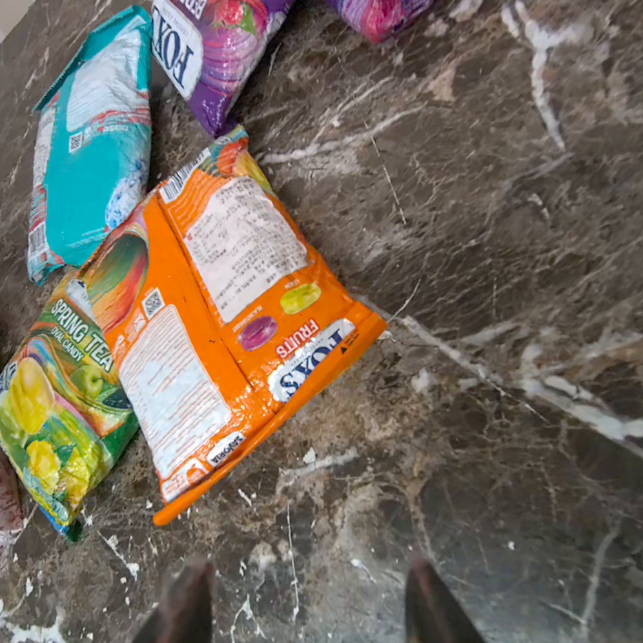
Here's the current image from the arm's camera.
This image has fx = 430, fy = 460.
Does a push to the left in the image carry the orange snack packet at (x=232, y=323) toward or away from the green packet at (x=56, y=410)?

Toward.

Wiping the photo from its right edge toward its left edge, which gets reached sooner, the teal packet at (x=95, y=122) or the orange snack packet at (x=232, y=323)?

The orange snack packet.

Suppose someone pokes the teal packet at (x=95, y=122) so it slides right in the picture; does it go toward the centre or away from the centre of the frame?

Toward the centre.

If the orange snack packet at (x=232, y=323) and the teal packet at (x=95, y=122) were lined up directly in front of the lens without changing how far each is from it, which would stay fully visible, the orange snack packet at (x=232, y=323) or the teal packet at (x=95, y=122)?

The orange snack packet.

